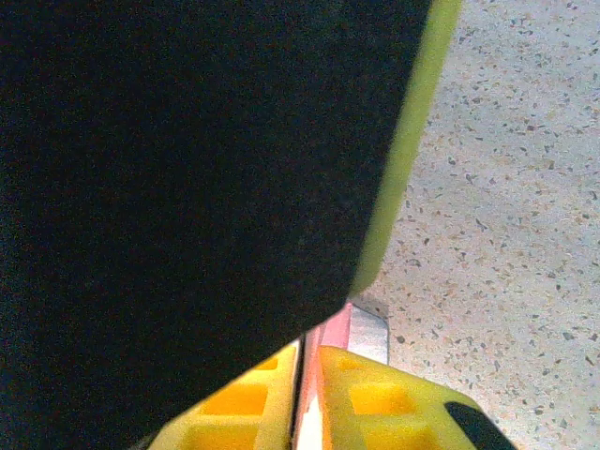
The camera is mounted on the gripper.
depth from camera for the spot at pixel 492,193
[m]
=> approximately 0.176 m
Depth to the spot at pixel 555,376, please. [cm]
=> approximately 15.6 cm
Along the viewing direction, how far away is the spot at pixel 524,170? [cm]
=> approximately 17.5 cm
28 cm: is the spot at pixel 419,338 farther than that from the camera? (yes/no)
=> no
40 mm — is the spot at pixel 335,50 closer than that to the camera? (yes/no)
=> yes
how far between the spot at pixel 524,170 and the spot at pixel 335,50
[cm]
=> approximately 18.2 cm
